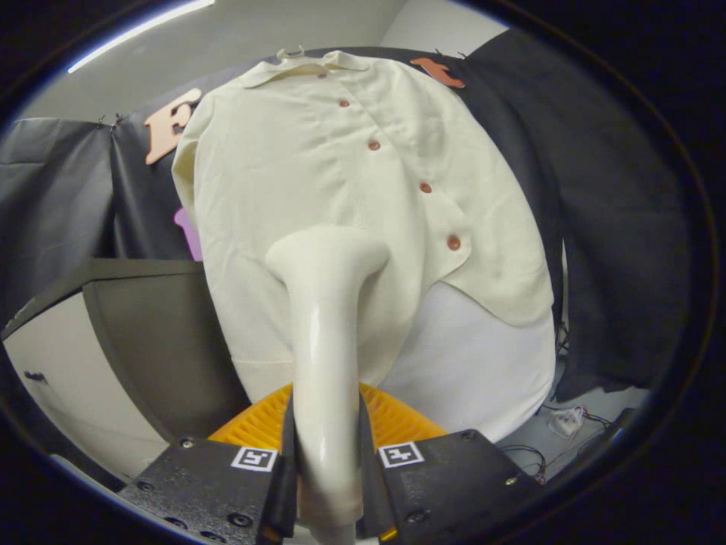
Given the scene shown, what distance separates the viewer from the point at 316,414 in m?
0.097

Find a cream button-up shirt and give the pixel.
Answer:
(324, 173)

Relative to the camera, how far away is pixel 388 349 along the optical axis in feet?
0.772

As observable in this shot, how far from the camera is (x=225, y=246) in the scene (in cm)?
22.1

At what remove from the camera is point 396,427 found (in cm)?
9.0

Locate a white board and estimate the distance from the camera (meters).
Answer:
(481, 362), 0.243 meters

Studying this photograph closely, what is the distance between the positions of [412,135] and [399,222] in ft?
0.480

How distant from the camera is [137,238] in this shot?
0.516m

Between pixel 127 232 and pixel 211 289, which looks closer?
pixel 211 289

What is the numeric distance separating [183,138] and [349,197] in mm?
263

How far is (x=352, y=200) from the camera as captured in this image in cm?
25.0

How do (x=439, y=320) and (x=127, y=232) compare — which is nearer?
(x=439, y=320)

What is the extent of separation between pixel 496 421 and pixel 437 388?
12.5 centimetres

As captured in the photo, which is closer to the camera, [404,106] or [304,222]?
[304,222]

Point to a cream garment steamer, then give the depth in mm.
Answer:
[324, 318], 135 mm

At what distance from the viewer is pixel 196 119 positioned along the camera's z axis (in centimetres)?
23.9

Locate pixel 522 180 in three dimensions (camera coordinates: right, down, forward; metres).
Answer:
(0.526, -0.339, 0.626)

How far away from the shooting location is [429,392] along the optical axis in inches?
9.25

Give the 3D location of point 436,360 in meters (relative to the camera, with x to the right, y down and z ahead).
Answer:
(0.081, 0.105, 0.240)

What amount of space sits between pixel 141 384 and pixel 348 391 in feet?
0.467
